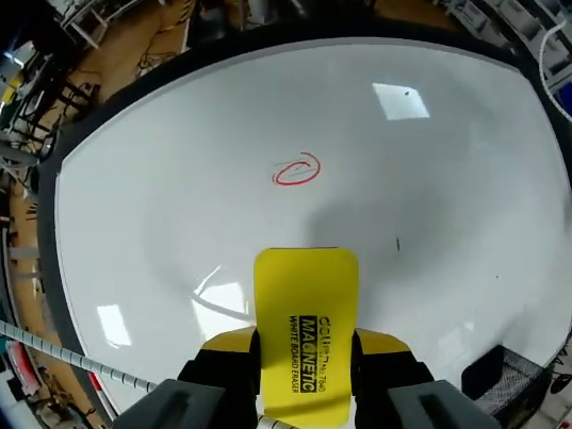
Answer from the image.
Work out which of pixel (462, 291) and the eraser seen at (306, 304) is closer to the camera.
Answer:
eraser seen at (306, 304)
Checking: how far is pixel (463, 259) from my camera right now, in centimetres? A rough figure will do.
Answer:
16
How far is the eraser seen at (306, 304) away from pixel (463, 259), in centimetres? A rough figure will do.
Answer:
18
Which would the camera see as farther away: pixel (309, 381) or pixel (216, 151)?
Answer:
pixel (216, 151)
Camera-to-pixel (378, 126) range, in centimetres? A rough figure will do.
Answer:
19
